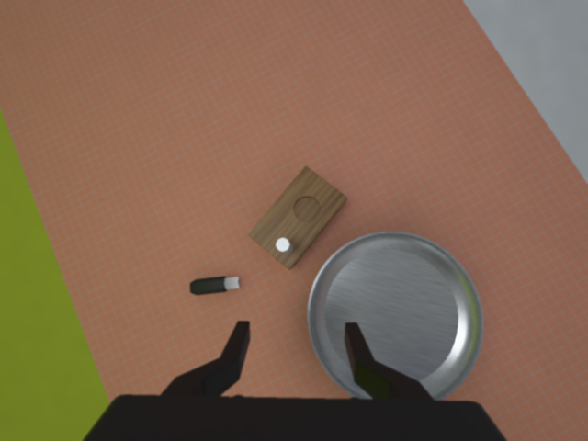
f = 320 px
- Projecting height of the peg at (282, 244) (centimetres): 4.8
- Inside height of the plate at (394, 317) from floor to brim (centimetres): 1.3
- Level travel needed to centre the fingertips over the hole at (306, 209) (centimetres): 8.8
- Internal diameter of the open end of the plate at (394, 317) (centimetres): 16.5
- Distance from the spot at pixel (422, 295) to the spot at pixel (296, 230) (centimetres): 14.6
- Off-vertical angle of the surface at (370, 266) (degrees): 90
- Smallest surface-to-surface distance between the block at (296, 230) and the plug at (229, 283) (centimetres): 4.1
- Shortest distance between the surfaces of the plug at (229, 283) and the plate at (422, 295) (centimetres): 7.4
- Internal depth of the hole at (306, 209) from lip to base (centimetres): 0.6
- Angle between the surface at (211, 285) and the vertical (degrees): 89
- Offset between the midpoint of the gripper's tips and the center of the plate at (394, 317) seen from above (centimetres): 8.8
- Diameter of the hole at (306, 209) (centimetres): 2.7
